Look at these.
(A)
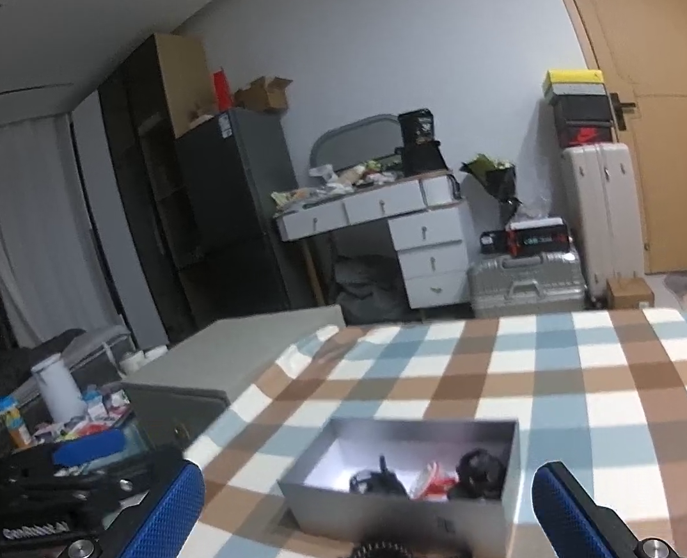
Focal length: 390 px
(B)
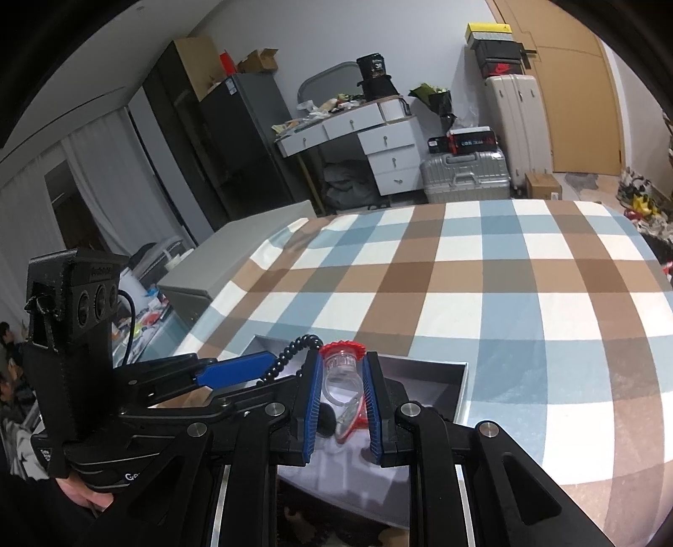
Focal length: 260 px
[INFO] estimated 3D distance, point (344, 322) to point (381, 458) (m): 0.2
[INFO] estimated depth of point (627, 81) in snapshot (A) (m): 1.5
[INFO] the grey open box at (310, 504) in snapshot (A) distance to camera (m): 0.3
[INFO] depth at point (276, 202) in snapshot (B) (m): 2.0
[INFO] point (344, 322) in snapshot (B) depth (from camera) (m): 0.3
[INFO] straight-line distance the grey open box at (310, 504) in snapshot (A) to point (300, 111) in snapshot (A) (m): 2.5
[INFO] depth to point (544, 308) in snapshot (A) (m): 1.4
